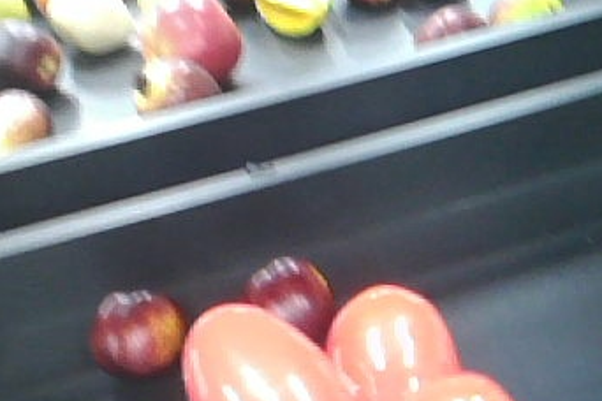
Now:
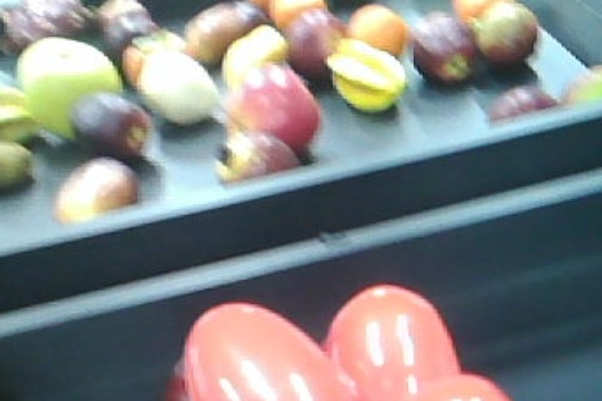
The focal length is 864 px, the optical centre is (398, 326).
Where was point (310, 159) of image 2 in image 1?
[232, 86]
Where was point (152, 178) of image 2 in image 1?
[66, 110]
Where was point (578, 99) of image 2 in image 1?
[506, 18]
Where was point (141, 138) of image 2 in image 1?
[53, 67]
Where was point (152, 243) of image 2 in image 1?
[68, 180]
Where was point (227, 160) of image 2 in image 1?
[145, 89]
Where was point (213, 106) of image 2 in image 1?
[128, 32]
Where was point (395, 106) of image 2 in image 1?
[319, 29]
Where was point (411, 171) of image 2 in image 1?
[338, 97]
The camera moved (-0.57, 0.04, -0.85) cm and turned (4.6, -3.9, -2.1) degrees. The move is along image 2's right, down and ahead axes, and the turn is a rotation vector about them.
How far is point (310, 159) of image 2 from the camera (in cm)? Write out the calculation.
Same point in image 1: (232, 86)
Lens distortion: small
Without the rotation = (232, 86) rotated by (-4.6, 3.9, 2.1) degrees = (302, 157)
Disparity in x = 302 - 310 = -8 px, too small to triangulate
Estimated depth ≈ 95.4 cm
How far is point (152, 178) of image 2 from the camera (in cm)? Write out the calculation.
Same point in image 1: (66, 110)
Lens distortion: small
Without the rotation = (66, 110) rotated by (-4.6, 3.9, 2.1) degrees = (143, 176)
Disparity in x = 143 - 152 = -9 px, too small to triangulate
Estimated depth ≈ 95.6 cm
